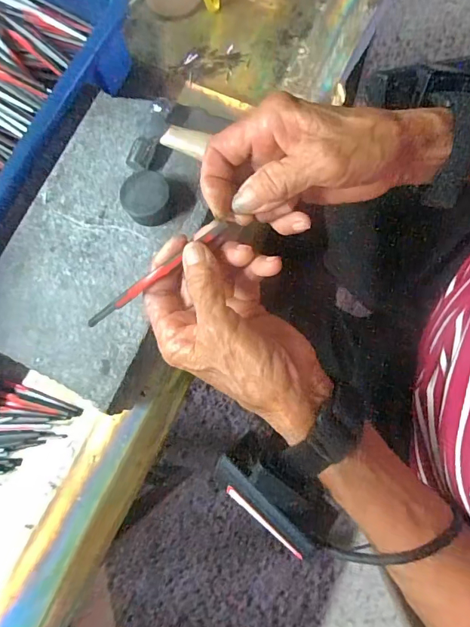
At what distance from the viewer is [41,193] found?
347 mm

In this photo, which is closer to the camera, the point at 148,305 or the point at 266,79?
the point at 148,305

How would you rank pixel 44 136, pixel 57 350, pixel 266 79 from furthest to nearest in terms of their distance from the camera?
pixel 266 79, pixel 44 136, pixel 57 350

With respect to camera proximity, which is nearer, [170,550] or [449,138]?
[449,138]

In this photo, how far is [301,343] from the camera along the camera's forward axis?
0.241 meters

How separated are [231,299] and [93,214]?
148mm

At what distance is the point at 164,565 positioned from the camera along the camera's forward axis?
82.5cm

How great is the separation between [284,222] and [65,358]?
0.622ft

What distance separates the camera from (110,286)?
1.074 ft

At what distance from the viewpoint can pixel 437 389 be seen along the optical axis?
0.284 m

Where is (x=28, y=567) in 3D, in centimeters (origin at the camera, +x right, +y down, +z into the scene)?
(-15.9, 19.7, 34.7)

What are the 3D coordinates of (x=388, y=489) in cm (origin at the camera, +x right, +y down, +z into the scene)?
(8.2, 9.3, 22.4)

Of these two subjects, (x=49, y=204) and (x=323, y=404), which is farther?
(x=49, y=204)

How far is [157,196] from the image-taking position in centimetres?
31.8

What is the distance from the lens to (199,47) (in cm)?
42.8

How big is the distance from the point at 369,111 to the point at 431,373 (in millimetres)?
180

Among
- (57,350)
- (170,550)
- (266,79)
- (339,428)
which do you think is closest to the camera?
(339,428)

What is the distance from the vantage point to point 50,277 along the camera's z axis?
1.089ft

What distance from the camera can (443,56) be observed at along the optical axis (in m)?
1.020

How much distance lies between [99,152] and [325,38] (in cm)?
26.5

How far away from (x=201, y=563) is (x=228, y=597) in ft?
0.250

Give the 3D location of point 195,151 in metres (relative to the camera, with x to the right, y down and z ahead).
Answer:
(-0.030, -0.129, 0.334)

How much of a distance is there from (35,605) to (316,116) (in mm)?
404
